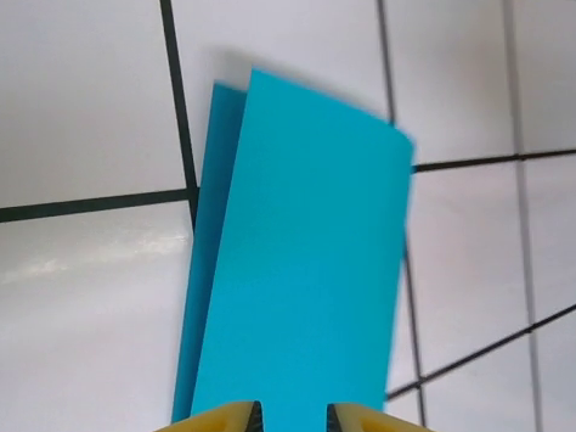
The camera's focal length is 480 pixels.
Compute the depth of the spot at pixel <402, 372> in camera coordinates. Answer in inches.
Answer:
The camera is 8.5 in from the spot at pixel <402, 372>.
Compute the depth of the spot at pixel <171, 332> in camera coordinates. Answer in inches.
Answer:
The camera is 6.2 in from the spot at pixel <171, 332>.
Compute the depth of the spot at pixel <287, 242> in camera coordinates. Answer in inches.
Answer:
The camera is 7.1 in from the spot at pixel <287, 242>.
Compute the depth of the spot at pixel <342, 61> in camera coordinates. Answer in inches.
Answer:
The camera is 8.0 in from the spot at pixel <342, 61>.
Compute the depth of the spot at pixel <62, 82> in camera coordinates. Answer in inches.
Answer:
The camera is 5.6 in from the spot at pixel <62, 82>.
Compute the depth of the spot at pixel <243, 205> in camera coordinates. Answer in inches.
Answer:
The camera is 6.7 in from the spot at pixel <243, 205>.
